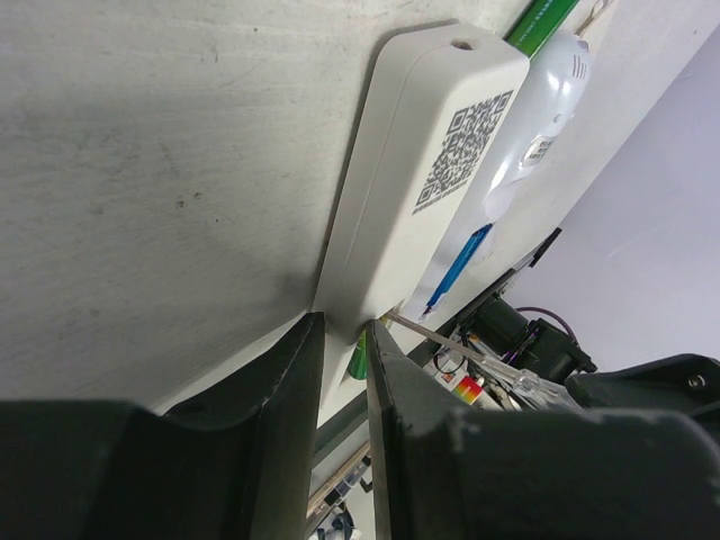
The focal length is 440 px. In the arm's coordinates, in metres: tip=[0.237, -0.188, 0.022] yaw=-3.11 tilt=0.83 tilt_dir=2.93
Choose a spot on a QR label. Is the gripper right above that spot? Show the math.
QR label: at (474, 124)
Going straight down, the gripper lands at: (342, 326)
Offset right in the image ≈ 0.038 m
Offset up in the image ≈ 0.067 m
Image right, in the arm's axes = (cos(yaw), sin(yaw)) = (cos(-3.11), sin(-3.11)) = (-1.000, -0.032)
Image up, in the arm's axes = (-sin(yaw), cos(yaw)) = (0.032, -1.000)
Move = offset right × image right + offset up × image up = 0.038 × (-1.000, -0.032) + 0.067 × (0.032, -1.000) = (-0.036, -0.068) m
Target = tip + move = (0.237, -0.188) + (-0.036, -0.068) = (0.201, -0.256) m
Distance to move = √((-0.036)² + (-0.068)²) = 0.077 m
Lined up (within 0.02 m)? 0.077 ≥ 0.02, so no
